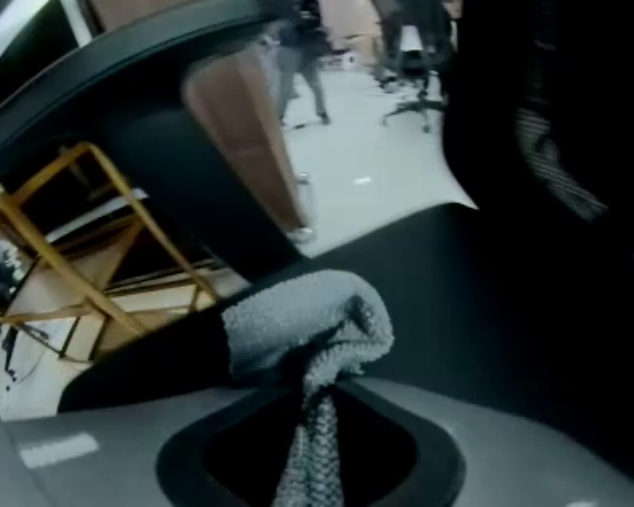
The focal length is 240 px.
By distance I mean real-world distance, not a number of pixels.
point (427, 49) → point (124, 253) length - 185 cm.
deeper of point (119, 182) and point (126, 301) - Point (126, 301).
nearest pick (point (272, 166), point (430, 73)) - Point (272, 166).
depth reading for point (124, 253) - 47 cm.
point (430, 73) ↔ point (272, 166) distance - 145 cm.
